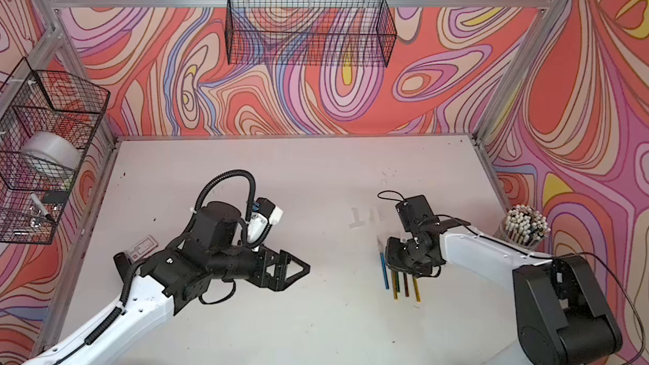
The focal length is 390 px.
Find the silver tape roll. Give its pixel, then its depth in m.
(56, 156), 0.739 m
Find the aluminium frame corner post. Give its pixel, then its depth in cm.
(109, 134), 122.3 cm
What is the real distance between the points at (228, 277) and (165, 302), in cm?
14.3
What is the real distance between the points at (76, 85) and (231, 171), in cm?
49.8
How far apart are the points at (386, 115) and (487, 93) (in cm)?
29.4
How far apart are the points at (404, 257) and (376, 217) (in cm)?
23.0
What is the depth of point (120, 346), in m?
0.471
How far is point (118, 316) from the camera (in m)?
0.480
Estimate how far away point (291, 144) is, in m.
1.253
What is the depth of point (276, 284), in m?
0.633
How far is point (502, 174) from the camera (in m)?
1.165
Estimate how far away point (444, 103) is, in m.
1.180
